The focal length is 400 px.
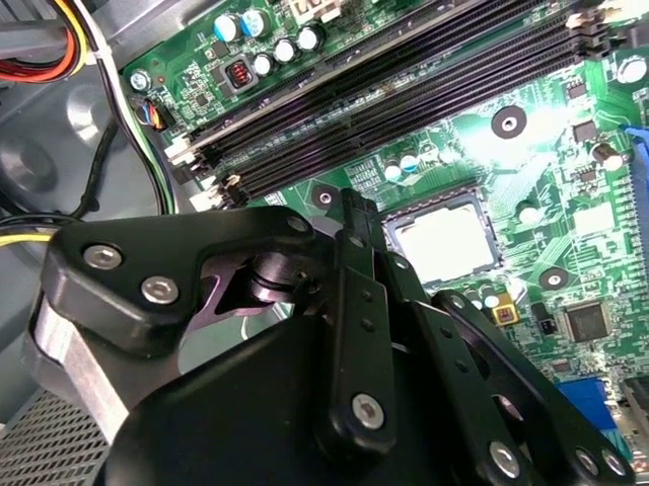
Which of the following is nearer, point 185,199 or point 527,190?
point 527,190

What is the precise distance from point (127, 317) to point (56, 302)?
14mm

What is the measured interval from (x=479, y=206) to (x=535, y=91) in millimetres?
45

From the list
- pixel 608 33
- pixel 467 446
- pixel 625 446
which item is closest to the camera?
pixel 467 446

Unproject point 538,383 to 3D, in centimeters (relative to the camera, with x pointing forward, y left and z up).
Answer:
(9.8, -5.3, -3.5)

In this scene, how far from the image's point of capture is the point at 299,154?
158mm

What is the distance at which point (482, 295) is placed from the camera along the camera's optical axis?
17.9 centimetres

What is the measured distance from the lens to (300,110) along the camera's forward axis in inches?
5.78

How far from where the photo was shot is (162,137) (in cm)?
17.1

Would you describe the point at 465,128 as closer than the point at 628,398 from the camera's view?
Yes

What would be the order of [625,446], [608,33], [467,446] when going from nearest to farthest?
[467,446] → [608,33] → [625,446]

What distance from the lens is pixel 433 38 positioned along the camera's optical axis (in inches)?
5.06

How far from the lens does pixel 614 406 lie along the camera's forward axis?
0.669 ft

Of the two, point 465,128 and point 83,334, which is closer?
point 83,334

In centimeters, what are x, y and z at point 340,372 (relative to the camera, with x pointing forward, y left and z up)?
(6.8, -0.3, -2.2)

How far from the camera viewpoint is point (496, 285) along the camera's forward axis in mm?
181

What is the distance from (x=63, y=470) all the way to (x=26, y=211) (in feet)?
0.477

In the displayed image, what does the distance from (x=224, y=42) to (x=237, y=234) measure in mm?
85

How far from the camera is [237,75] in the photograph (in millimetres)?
142

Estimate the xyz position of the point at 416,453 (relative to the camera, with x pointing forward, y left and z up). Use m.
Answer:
(0.068, -0.016, -0.036)

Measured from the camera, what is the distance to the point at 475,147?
15.1 cm

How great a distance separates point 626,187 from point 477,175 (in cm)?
5.5

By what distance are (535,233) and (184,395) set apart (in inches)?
6.06
